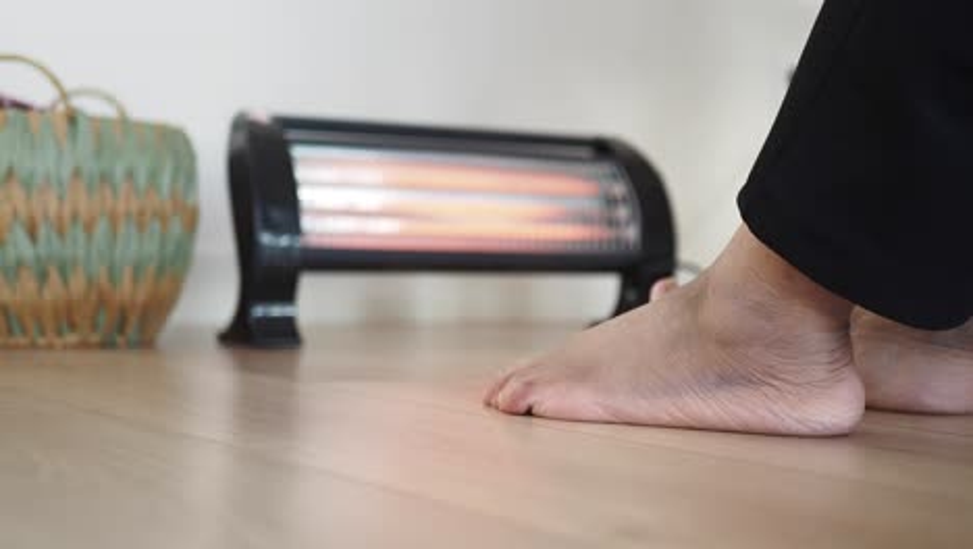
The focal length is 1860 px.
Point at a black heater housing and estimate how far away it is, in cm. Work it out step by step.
Location: (437, 165)
Edge pixels: (233, 211), (666, 206)
Apparent size = √((666 - 233)² + (211 - 206)²) = 433 px
Real size ≈ 42.0 cm
Depth = focal length · real size / apparent size = 1860 · 42.0 / 433 = 180.4 cm
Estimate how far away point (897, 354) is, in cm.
130.1
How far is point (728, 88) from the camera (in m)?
2.334
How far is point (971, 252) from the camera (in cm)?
109.5
